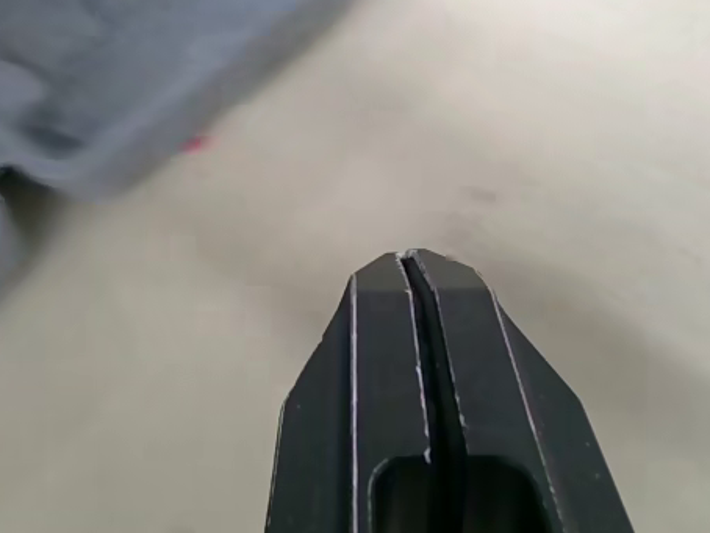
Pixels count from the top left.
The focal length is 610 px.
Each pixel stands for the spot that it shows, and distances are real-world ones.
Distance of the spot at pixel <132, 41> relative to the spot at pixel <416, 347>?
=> I get 5.8 in.
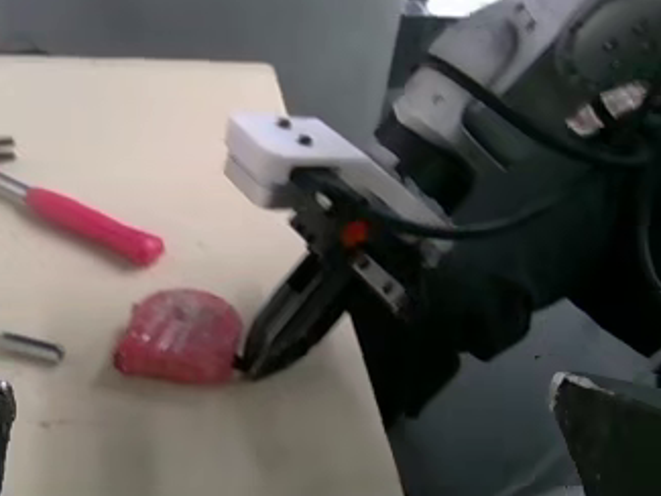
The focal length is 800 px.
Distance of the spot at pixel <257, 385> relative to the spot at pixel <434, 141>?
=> I get 5.3 in.
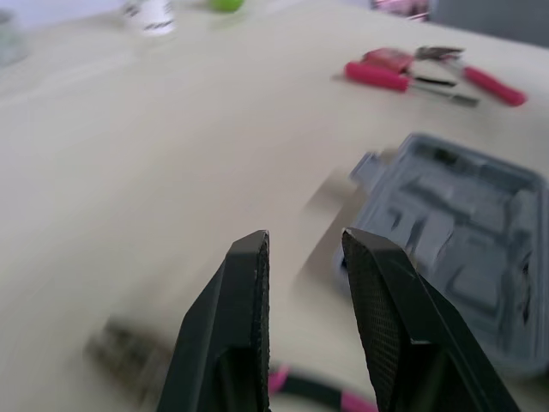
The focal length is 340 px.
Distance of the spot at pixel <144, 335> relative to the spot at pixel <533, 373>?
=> I get 7.7 in.
